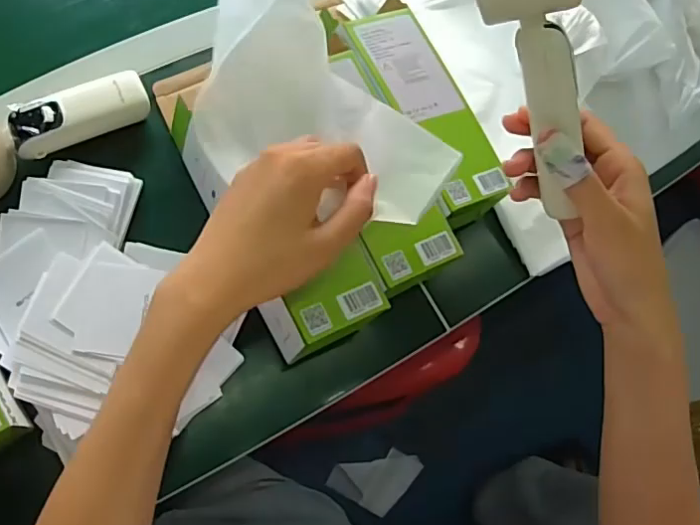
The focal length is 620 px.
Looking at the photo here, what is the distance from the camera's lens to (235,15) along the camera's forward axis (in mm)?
407

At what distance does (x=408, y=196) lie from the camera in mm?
385

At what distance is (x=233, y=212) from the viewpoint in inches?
12.55

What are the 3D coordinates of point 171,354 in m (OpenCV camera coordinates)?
(-0.091, 0.046, 0.302)

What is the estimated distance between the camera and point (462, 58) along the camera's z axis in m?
0.522

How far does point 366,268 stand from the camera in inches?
15.36

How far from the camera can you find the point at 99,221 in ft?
1.298

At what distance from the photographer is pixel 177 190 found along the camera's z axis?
441 millimetres

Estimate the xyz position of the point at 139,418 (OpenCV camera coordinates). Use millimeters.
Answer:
(-111, 81, 302)

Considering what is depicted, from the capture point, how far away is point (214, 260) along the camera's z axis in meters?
0.305

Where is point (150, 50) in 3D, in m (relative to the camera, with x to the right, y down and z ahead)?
(-0.163, -0.174, 0.463)

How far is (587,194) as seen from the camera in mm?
294
